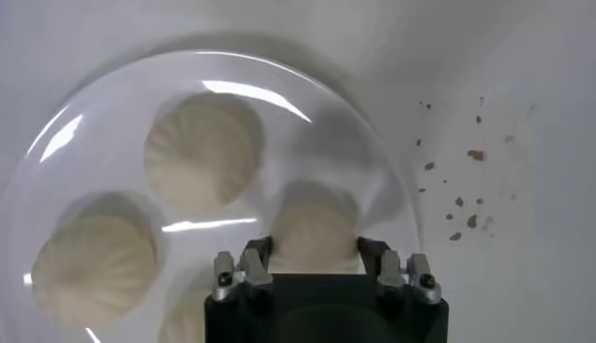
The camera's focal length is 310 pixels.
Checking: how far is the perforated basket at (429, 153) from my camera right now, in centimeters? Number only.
Not in view.
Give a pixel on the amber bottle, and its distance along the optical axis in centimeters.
No amber bottle in this image.
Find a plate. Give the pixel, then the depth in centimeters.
(280, 78), 22.9 centimeters
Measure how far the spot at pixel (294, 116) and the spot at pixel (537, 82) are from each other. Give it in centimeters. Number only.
20.8
